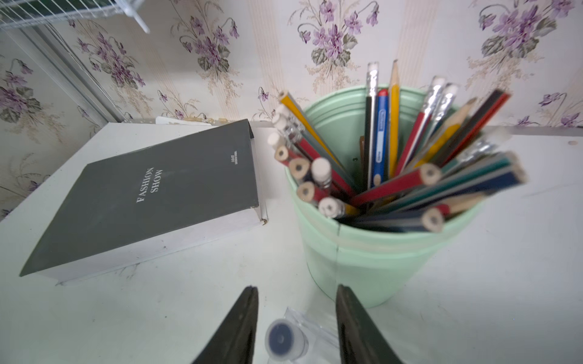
[request] Of right or left, which half of the picture contains the grey book?
[reply] left
[request] In photo terms, if a rope tied to the grey book is pulled leftwards, does the grey book move toward the centre or away from the centre?
[reply] away from the centre
